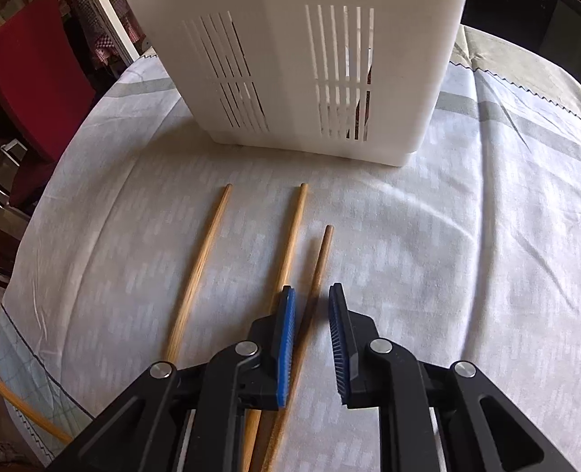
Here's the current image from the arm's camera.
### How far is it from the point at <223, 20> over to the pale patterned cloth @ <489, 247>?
It comes to 17.0 centimeters.

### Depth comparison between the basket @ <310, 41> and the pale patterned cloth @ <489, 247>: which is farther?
It would be the pale patterned cloth.

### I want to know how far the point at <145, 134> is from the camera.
Somewhere near 20.1 centimeters.

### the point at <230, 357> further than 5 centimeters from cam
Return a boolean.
True

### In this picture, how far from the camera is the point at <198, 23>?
Looks like 8.5 centimeters.

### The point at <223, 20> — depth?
I'd estimate 8.3 centimeters.

